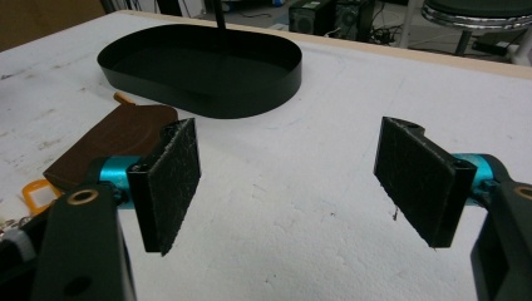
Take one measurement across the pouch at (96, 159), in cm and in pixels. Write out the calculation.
True size: about 10.9 cm
Edge pixels: (60, 191), (160, 105)
Apparent size = sqrt((160 - 60)^2 + (191 - 105)^2) = 132 px
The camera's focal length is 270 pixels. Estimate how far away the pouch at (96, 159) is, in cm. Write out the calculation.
Depth = focal length * true size / apparent size = 270 * 10.9 / 132 = 22.3 cm
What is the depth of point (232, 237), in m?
0.185
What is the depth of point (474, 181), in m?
0.077
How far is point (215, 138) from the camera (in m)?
0.263
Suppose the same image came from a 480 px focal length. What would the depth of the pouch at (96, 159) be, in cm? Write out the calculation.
Depth = focal length * true size / apparent size = 480 * 10.9 / 132 = 39.6 cm
